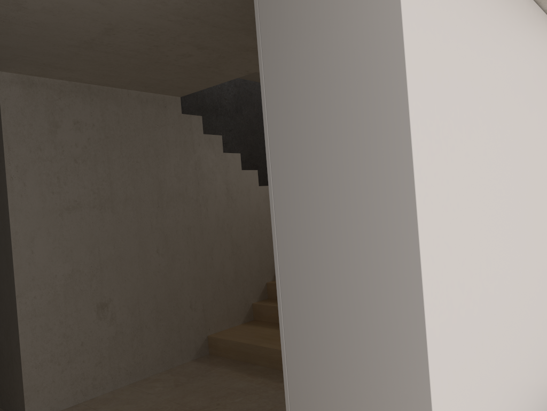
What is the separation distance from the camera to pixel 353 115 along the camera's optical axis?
158 centimetres

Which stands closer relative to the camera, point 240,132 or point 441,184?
point 441,184

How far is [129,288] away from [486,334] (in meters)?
2.99

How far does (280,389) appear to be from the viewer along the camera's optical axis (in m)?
3.61

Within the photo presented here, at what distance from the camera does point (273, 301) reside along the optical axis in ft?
16.8

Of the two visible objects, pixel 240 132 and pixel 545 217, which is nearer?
pixel 545 217

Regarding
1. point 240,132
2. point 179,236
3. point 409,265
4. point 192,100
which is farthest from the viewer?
point 240,132

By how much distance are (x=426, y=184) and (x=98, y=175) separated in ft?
9.98

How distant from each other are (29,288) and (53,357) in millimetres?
551

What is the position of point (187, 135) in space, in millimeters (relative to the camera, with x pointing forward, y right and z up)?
(4575, -833, 678)

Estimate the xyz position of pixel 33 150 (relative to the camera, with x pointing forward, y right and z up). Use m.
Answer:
(3.50, -1.77, 0.40)

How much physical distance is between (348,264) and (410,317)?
0.27 m

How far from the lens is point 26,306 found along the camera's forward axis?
340cm

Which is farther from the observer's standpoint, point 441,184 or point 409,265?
point 441,184

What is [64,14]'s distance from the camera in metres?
2.51

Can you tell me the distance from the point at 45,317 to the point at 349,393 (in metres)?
2.68

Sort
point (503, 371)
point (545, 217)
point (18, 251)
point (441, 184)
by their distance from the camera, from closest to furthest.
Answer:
point (441, 184) → point (503, 371) → point (545, 217) → point (18, 251)

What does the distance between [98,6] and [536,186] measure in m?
2.52

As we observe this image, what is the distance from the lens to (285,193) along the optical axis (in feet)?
5.87

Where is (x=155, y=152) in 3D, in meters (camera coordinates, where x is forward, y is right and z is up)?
(4.29, -1.07, 0.48)

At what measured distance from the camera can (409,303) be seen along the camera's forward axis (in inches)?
58.3

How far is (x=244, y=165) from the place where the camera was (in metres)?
6.29

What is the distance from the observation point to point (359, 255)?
159 cm
